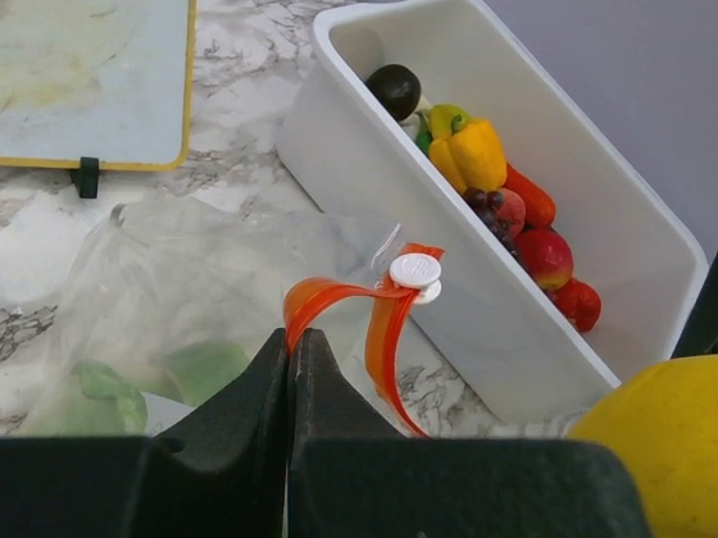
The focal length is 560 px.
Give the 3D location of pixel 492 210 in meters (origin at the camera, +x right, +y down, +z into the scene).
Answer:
(0.133, -0.058, 0.566)

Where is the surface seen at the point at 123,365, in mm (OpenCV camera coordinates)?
(-165, 68, 377)

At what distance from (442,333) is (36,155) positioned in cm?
36.8

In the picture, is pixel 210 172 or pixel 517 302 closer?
pixel 517 302

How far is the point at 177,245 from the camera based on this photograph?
1.458ft

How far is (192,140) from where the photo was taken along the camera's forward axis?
51.0 centimetres

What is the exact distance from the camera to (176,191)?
0.473 metres

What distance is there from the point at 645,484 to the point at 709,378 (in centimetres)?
2.5

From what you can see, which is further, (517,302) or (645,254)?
(645,254)

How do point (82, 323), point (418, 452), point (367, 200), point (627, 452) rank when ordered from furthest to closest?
1. point (367, 200)
2. point (82, 323)
3. point (627, 452)
4. point (418, 452)

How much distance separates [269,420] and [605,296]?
66.7cm

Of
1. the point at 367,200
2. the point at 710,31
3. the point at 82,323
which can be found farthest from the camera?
the point at 710,31

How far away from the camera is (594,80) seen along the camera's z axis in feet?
2.238

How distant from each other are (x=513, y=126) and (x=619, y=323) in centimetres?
25.7

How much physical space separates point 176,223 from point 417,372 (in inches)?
10.04

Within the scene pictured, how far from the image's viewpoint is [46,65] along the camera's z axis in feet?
1.223

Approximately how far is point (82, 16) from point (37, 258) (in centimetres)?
17.5

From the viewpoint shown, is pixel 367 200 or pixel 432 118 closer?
pixel 367 200

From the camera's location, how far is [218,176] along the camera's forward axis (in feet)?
1.658

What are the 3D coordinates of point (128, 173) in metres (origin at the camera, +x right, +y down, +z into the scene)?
(-0.194, -0.080, 0.455)

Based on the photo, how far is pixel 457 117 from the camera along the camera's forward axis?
2.056 feet

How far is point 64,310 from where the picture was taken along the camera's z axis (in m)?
0.373

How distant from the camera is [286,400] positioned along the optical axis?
93mm
